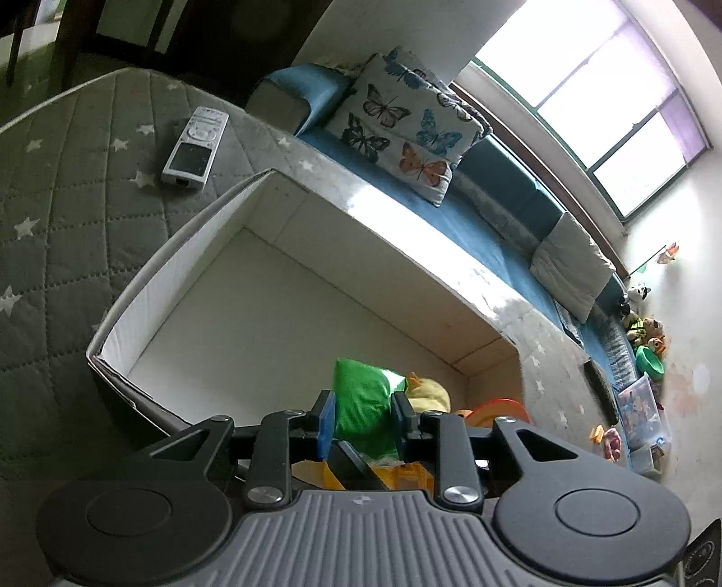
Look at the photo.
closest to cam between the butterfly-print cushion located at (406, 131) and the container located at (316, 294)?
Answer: the container
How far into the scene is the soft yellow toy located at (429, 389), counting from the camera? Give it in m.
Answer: 0.228 meters
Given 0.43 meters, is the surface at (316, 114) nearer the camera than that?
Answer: no
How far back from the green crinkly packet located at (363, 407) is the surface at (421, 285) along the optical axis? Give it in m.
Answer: 0.135 meters
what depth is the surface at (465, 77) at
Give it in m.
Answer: 1.728 meters
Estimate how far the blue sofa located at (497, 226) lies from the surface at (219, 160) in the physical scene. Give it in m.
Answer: 1.709 meters
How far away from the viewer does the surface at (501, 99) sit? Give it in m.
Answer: 1.781 meters
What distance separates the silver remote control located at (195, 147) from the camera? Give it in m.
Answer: 0.274 meters
